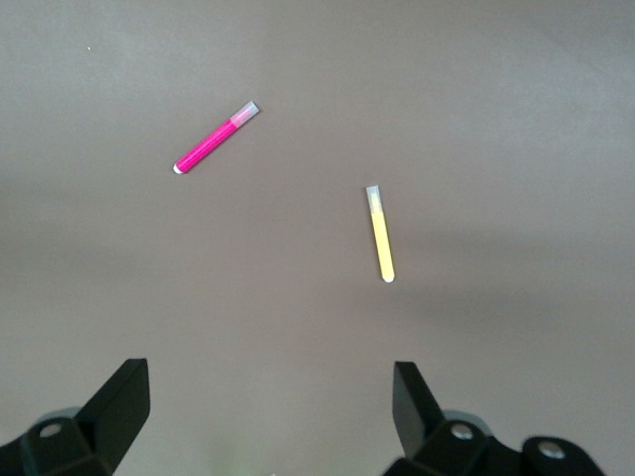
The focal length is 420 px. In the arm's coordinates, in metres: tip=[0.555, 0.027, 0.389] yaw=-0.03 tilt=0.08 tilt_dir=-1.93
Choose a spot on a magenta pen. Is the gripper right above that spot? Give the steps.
Magenta pen: at (208, 143)
Where the gripper would land: (300, 207)
Offset right in the image ~ -0.115 m
Offset up in the image ~ 0.086 m
Image right, in the arm's axes = (cos(yaw), sin(yaw)) = (cos(-0.03), sin(-0.03)) = (1.000, -0.030)
Image up, in the arm's axes = (-sin(yaw), cos(yaw)) = (0.030, 1.000)
Move = offset right * image right + offset up * image up = -0.115 * (1.000, -0.030) + 0.086 * (0.030, 1.000) = (-0.112, 0.089) m
New position = tip + move = (0.555, 0.027) + (-0.112, 0.089) = (0.443, 0.116) m
Length of the move = sqrt((-0.112)**2 + 0.089**2) = 0.143 m
Lined up (within 0.02 m)? 0.143 >= 0.02, so no
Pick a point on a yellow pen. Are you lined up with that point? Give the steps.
Yellow pen: at (373, 190)
Where the gripper would land: (300, 207)
Offset right in the image ~ 0.095 m
Offset up in the image ~ 0.023 m
Image right, in the arm's axes = (cos(yaw), sin(yaw)) = (cos(-0.03), sin(-0.03)) = (1.000, -0.030)
Image up, in the arm's axes = (-sin(yaw), cos(yaw)) = (0.030, 1.000)
Move = offset right * image right + offset up * image up = 0.095 * (1.000, -0.030) + 0.023 * (0.030, 1.000) = (0.096, 0.020) m
New position = tip + move = (0.555, 0.027) + (0.096, 0.020) = (0.651, 0.047) m
Length of the move = sqrt(0.096**2 + 0.020**2) = 0.098 m
Lined up (within 0.02 m)? 0.098 >= 0.02, so no
